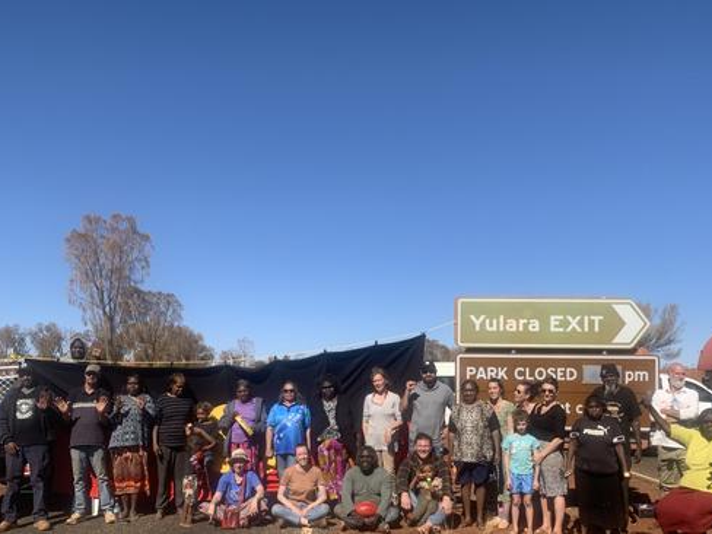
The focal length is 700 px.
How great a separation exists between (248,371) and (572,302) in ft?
16.0

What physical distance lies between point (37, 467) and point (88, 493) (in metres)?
0.81

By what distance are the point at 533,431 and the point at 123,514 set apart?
5.20 meters

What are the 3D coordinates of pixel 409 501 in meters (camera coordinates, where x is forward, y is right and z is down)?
(8.41, 0.64, 2.83)

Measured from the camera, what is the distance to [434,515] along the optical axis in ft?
26.8

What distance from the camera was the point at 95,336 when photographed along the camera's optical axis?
4271cm

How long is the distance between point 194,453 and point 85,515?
1.53 meters

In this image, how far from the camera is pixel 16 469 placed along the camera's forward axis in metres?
8.57

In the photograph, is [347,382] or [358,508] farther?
[347,382]

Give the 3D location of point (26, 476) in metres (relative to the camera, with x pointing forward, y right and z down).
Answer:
(8.91, -4.17, 2.66)

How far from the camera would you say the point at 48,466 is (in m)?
8.66

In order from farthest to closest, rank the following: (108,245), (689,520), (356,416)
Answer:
1. (108,245)
2. (356,416)
3. (689,520)

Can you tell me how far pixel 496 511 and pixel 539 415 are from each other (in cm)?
167

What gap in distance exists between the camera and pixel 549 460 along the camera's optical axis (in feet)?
25.8

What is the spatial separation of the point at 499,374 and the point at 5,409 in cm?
652

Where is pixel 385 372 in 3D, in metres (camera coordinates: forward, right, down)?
(9.71, 0.42, 1.48)

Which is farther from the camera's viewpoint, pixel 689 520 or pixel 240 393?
pixel 240 393

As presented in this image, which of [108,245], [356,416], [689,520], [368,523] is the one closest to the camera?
[689,520]

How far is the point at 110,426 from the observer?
8.93 m

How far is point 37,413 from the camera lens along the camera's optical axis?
8621mm

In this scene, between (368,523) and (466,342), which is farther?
(466,342)

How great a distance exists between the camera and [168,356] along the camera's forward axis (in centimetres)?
2970

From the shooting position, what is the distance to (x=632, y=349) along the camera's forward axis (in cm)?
1024
